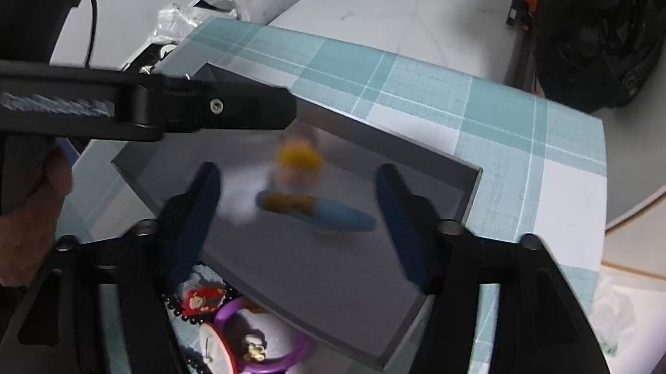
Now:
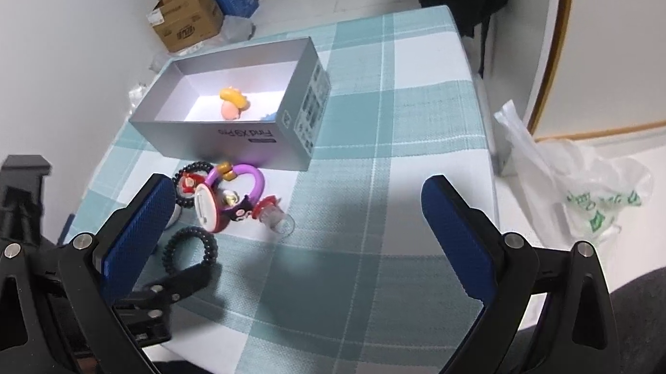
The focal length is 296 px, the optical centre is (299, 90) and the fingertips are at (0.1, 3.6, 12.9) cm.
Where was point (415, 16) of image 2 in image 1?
[570, 123]
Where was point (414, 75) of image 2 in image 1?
[556, 238]
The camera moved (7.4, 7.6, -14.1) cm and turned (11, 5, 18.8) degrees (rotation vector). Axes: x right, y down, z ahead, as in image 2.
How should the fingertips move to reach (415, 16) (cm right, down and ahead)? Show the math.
Match in image 1: (570, 123)
Lens distortion: too large to triangulate
Depth by eye ≈ 32.2 cm
Right of the camera ≈ 13.7 cm
Down from the camera ≈ -8.8 cm
Offset = (right, down, depth) - fingertips = (13.7, -8.8, 32.2) - (0.1, 3.6, 12.9) = (13.6, -12.4, 19.3) cm
Between the fingers? no
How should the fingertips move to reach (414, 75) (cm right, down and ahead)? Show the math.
Match in image 1: (556, 238)
Lens distortion: too large to triangulate
Depth by eye ≈ 25.9 cm
Right of the camera ≈ 10.6 cm
Down from the camera ≈ -1.4 cm
Offset = (right, down, depth) - fingertips = (10.6, -1.4, 25.9) - (0.1, 3.6, 12.9) = (10.5, -5.0, 13.0) cm
Between the fingers? no
